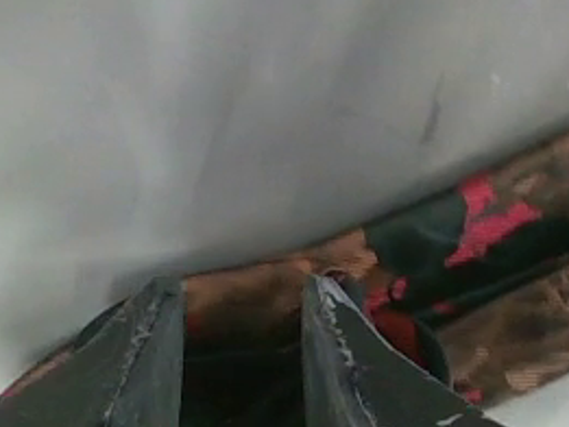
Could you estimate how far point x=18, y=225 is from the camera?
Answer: Its depth is about 15.3 centimetres.
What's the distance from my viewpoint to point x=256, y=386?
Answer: Somewhere near 16.4 centimetres.
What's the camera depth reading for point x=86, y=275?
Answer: It's roughly 16.3 centimetres from the lens.
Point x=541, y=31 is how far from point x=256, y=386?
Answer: 8.4 centimetres or so.
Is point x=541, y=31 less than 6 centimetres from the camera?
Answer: No
